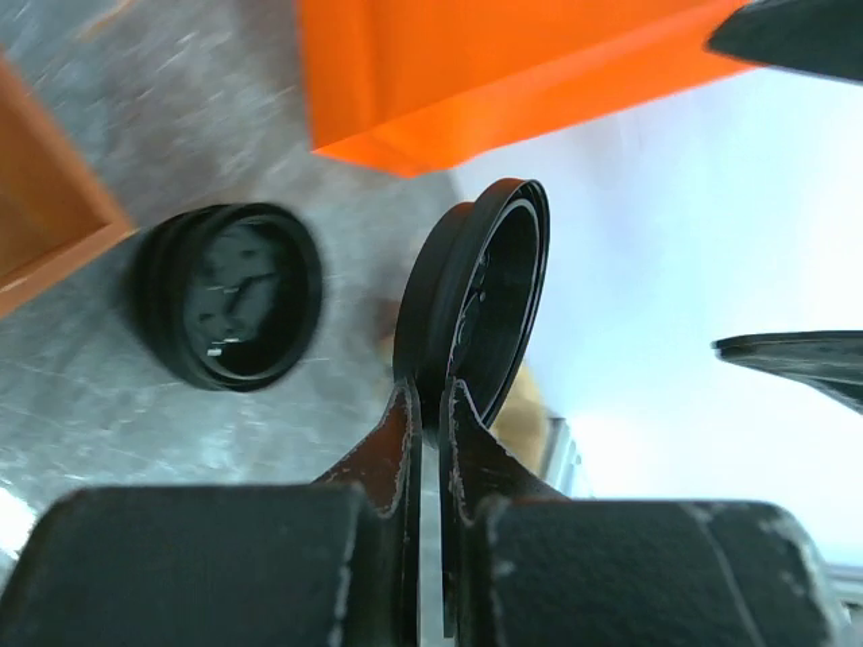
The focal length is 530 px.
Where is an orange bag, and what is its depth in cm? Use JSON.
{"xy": [421, 84], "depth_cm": 31.4}
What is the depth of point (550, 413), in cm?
72.8
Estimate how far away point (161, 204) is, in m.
0.27
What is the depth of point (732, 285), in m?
0.54
